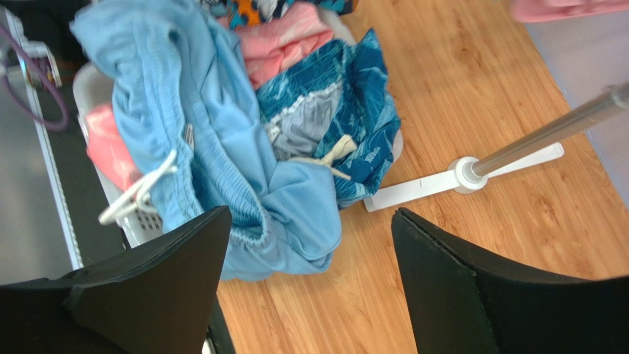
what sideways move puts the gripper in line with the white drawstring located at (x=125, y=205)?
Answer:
19.7 cm to the left.
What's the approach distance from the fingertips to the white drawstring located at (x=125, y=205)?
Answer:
Approx. 10.7 cm.
